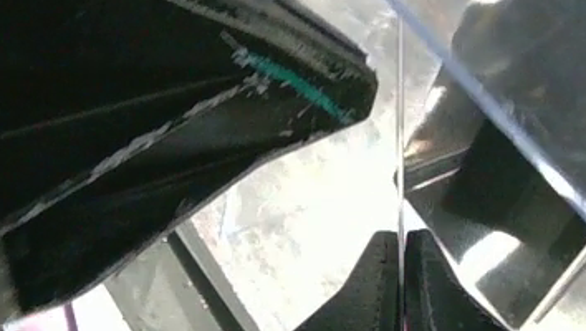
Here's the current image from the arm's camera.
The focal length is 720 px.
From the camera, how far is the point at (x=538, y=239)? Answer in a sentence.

Seen from the camera, the point at (x=538, y=239) lies at a depth of 17.3 centimeters.

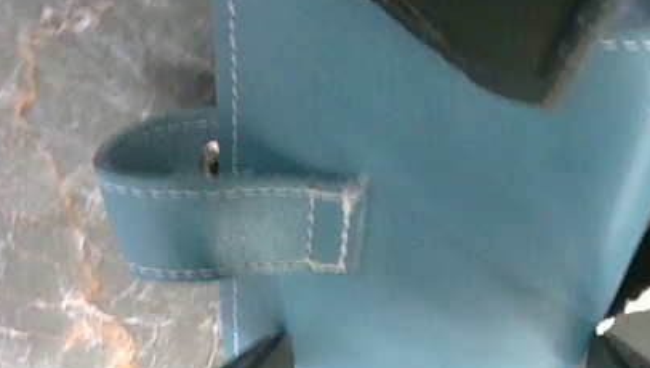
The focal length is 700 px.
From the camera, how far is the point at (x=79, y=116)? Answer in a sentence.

Seen from the camera, the point at (x=79, y=116) lies at a depth of 14.7 centimeters.

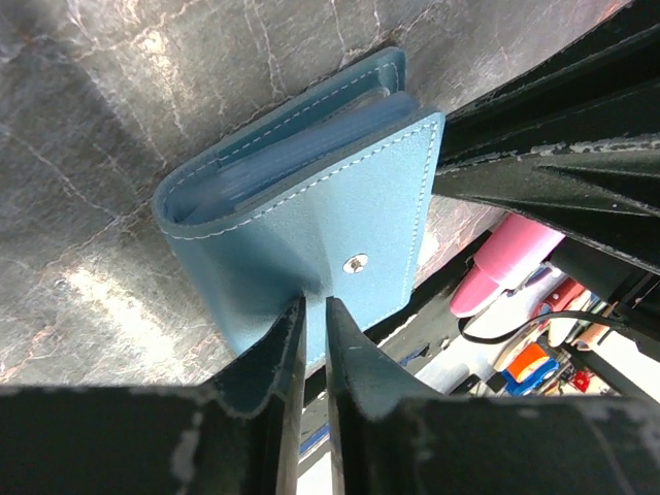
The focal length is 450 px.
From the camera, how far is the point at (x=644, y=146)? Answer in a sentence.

Seen from the camera, the point at (x=644, y=146) lies at a depth of 9.5 centimeters.

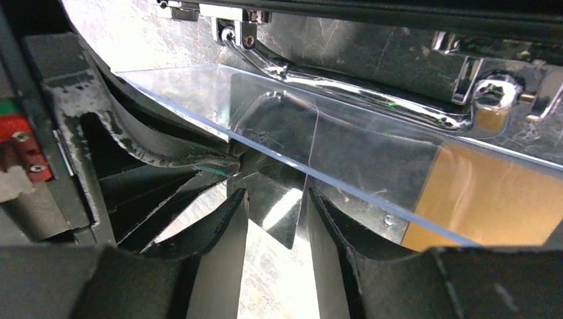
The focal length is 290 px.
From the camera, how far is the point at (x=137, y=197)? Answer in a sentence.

Seen from the camera, the point at (x=137, y=197) lies at a depth of 12.6 centimeters.

